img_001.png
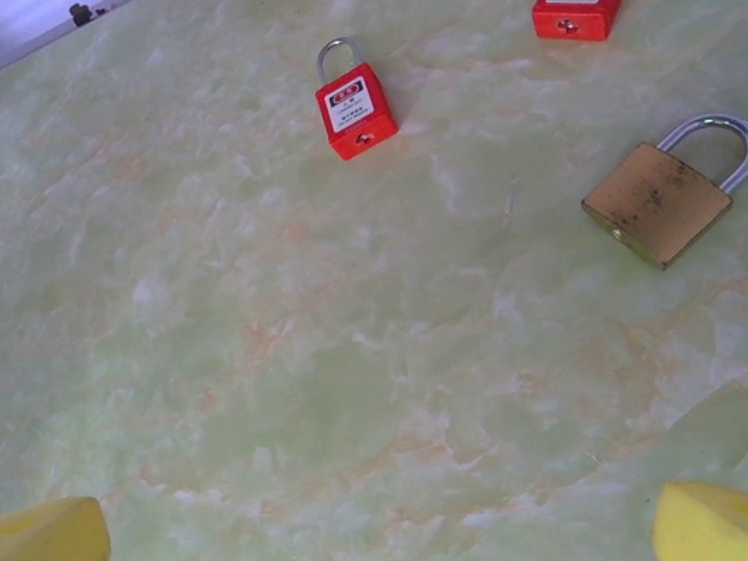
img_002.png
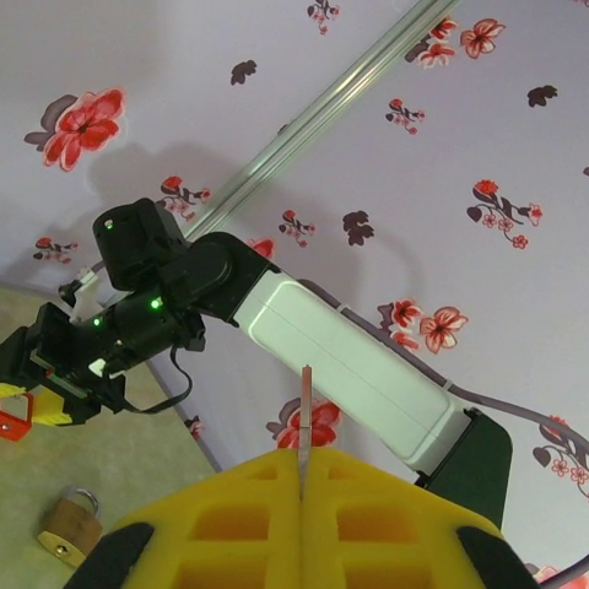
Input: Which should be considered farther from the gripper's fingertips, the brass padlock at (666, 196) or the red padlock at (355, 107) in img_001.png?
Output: The red padlock
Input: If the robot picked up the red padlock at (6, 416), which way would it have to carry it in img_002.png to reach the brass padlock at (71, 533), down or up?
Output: Down
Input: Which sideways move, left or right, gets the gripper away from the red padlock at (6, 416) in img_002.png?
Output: Right
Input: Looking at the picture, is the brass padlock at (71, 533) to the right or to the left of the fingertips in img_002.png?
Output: Left
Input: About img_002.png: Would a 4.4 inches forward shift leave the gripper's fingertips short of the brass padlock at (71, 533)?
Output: Yes
